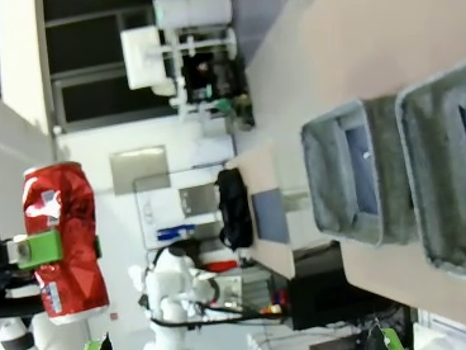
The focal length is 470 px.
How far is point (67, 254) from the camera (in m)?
0.352
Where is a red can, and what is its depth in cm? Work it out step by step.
Pixel: (58, 195)
Edges: (53, 166), (75, 320)
Apparent size = √((75 - 53)² + (320 - 166)²) = 156 px
True size ≈ 12.4 cm
Distance from the camera = focal length × true size / apparent size = 470 × 12.4 / 156 = 37.4 cm
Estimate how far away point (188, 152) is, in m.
5.658
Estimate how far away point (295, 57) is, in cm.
310.5
